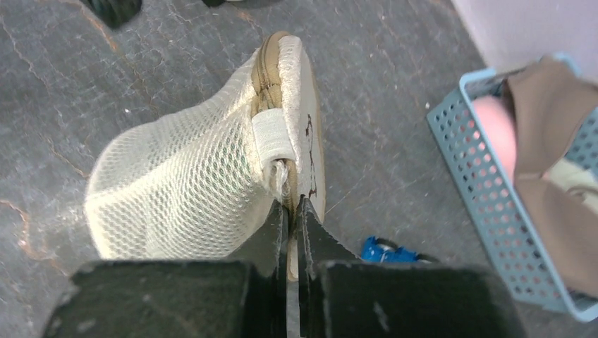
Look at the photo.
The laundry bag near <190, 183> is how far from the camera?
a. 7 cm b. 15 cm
b.
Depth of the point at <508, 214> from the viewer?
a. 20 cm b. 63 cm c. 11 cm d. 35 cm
d.
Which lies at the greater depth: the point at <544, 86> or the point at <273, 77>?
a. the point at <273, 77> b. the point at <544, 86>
b.
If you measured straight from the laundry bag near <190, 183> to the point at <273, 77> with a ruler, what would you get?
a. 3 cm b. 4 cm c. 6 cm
c.
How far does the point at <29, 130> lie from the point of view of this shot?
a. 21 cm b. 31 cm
b.
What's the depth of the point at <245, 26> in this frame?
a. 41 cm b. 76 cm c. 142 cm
a.
